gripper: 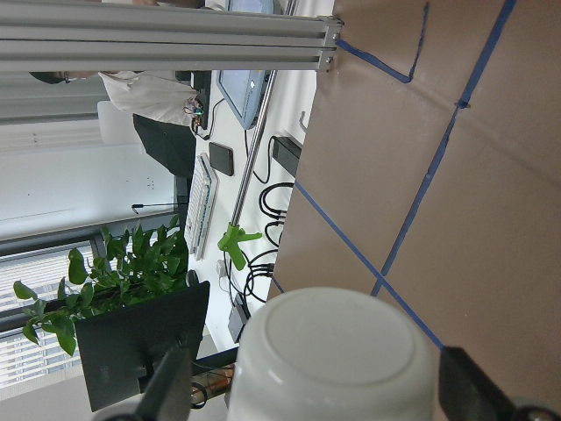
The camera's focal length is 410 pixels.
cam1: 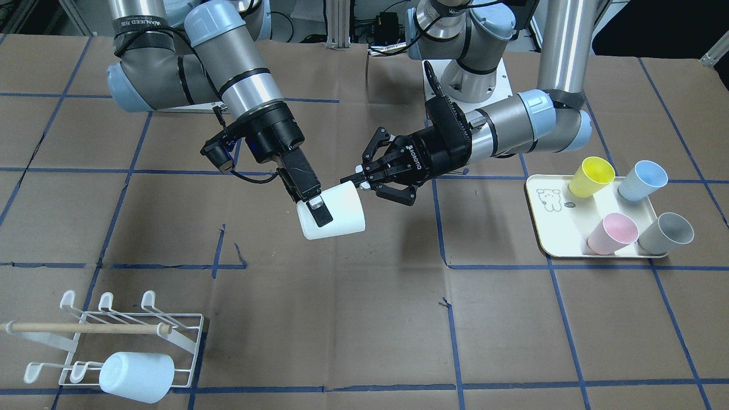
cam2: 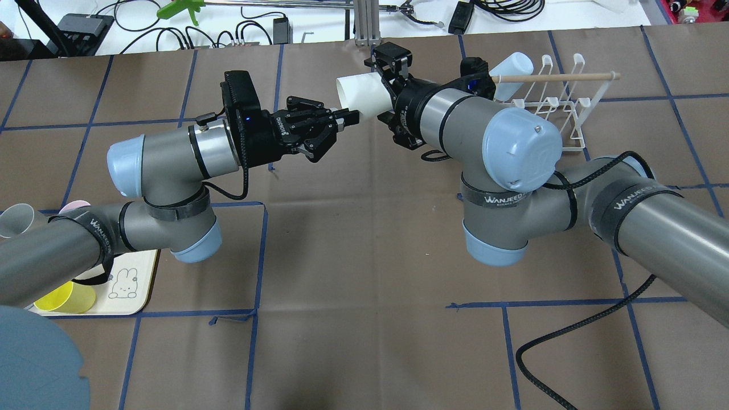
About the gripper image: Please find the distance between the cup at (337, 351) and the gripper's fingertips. 0.056 m
